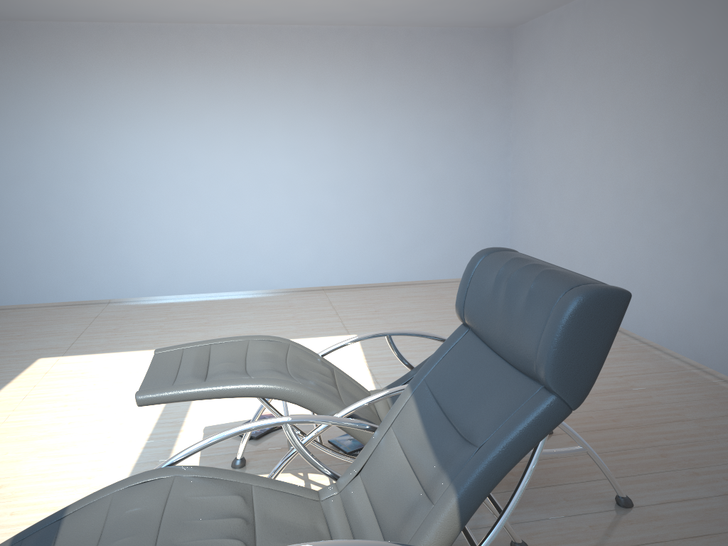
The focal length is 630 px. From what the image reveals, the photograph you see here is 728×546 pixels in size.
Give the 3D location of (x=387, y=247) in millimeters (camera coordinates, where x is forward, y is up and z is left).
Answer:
(7446, 298, -273)

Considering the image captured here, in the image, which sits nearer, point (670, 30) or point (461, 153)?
point (670, 30)

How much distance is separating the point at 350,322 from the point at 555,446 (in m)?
2.85

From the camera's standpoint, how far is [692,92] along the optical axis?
4460mm

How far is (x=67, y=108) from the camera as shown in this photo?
6.53 m

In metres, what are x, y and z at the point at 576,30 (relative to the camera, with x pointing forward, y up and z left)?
(5.93, 2.28, -2.00)

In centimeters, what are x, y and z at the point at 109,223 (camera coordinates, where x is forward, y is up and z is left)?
(682, 53, 276)

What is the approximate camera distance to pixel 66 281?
6845 millimetres

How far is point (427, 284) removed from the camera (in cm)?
759

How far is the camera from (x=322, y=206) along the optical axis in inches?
284

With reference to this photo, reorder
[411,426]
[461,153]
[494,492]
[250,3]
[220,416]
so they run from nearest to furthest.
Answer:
[411,426] < [494,492] < [220,416] < [250,3] < [461,153]

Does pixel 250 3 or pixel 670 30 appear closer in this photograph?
pixel 670 30

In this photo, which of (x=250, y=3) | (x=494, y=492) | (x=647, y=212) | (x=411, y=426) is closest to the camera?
(x=411, y=426)

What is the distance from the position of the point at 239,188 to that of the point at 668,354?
15.0 feet

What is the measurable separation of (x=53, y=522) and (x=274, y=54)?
18.8 feet

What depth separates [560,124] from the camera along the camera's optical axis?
6.32m

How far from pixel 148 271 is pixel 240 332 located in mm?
1881

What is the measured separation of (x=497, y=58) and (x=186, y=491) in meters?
6.48

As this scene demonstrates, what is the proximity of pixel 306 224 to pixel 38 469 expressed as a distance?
4.37 meters

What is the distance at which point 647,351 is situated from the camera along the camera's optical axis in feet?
16.2

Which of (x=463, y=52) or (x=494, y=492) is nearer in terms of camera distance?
(x=494, y=492)

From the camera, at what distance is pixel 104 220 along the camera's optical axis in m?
6.81

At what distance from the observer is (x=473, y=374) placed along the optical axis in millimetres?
2012
